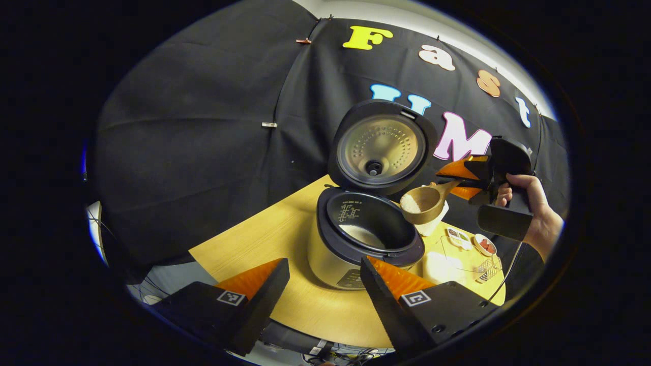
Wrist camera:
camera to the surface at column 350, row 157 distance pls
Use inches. 14.5 in
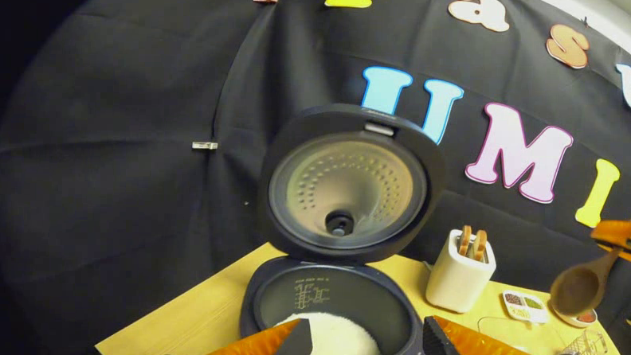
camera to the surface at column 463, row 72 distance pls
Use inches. 27.0 in
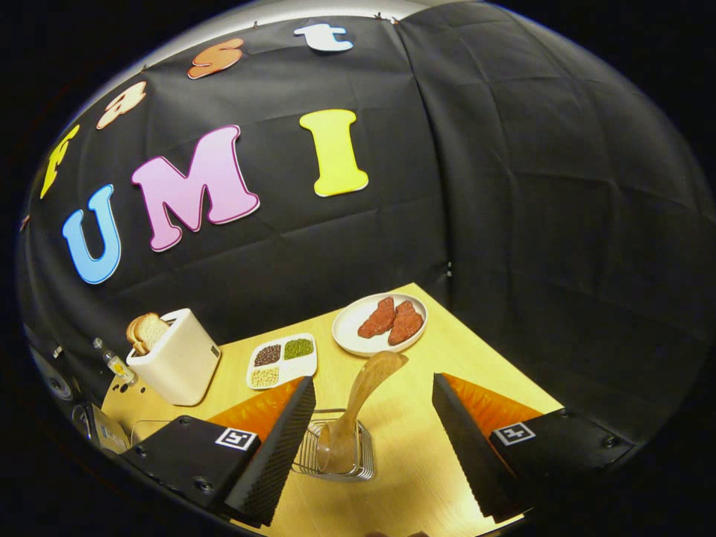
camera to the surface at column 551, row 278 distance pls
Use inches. 20.2 in
